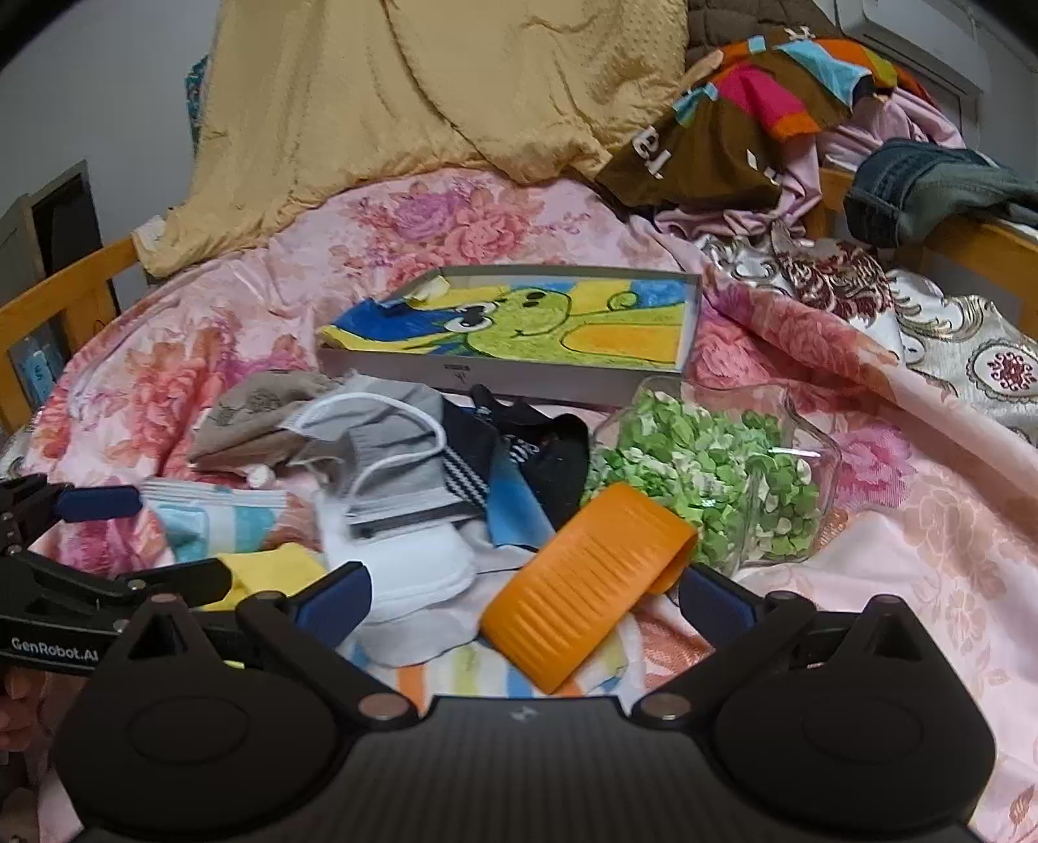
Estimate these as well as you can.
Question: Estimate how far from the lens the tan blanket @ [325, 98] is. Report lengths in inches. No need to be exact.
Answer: 30 in

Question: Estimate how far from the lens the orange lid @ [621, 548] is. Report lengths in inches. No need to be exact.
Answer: 7 in

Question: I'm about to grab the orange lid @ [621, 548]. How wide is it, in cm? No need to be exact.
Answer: 4 cm

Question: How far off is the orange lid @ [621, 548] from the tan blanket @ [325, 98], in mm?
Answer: 1101 mm

